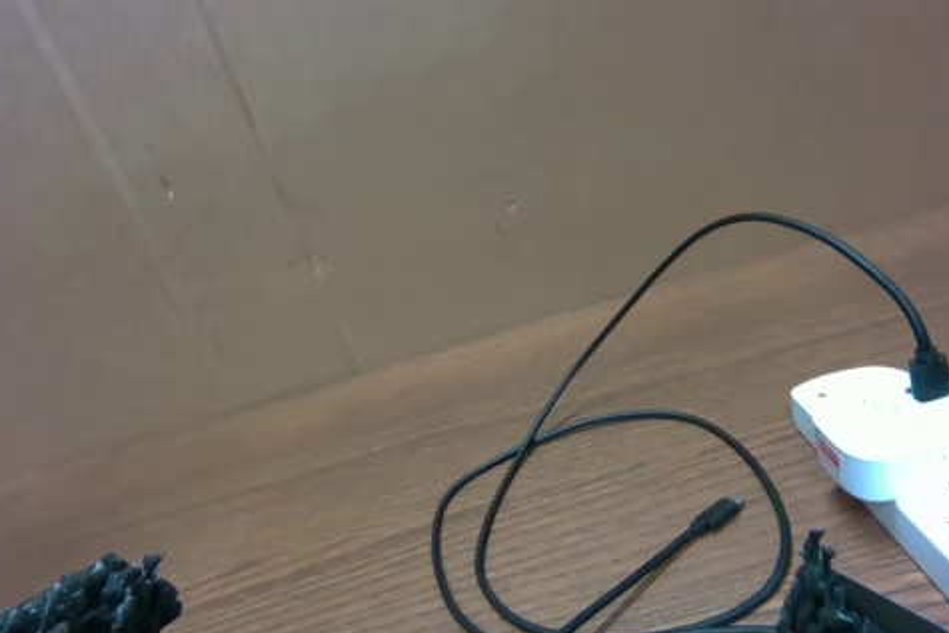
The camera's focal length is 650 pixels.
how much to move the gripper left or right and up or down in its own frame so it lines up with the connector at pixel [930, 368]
right: 19.5 cm and down: 4.8 cm

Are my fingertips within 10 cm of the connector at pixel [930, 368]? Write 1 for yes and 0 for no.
0

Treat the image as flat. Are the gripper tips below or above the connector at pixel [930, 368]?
below

